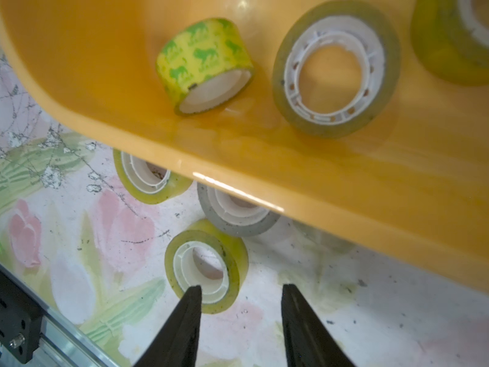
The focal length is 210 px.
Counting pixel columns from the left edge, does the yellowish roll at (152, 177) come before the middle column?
yes
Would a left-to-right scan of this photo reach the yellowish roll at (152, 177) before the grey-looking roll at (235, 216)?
yes
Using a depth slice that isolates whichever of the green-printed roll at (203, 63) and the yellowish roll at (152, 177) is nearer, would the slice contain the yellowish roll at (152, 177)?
no
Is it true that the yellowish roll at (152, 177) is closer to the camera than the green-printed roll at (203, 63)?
no
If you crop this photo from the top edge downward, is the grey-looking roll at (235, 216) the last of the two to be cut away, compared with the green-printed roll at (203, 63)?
yes
